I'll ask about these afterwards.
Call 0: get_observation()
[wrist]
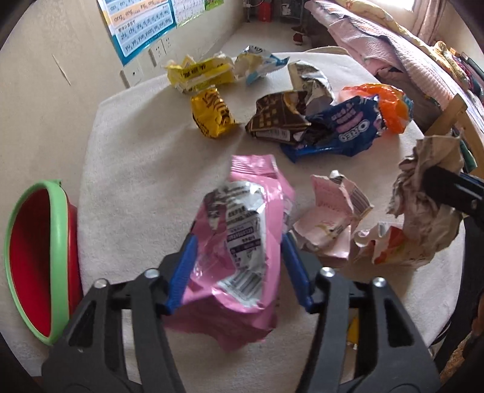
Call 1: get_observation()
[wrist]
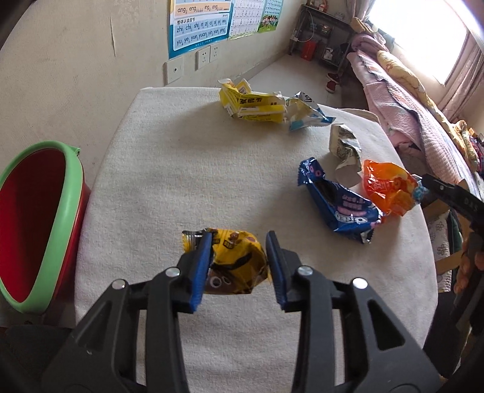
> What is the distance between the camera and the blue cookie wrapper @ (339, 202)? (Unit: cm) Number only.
19.3
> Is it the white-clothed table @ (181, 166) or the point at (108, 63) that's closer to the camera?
white-clothed table @ (181, 166)
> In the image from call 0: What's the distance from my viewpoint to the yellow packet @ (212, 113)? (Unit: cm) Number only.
16.5
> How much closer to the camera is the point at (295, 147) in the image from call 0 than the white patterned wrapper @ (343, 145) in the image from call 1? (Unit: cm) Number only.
3.8
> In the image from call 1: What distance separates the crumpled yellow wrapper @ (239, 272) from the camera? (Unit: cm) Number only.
9.7
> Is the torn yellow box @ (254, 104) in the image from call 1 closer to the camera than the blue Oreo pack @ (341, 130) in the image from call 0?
No.
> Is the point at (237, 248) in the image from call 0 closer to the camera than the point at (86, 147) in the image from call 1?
Yes.
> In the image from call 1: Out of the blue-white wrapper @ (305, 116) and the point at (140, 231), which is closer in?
point at (140, 231)
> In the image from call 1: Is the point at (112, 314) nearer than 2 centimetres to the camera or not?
No.
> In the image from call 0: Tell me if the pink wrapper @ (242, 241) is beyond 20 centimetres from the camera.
No.
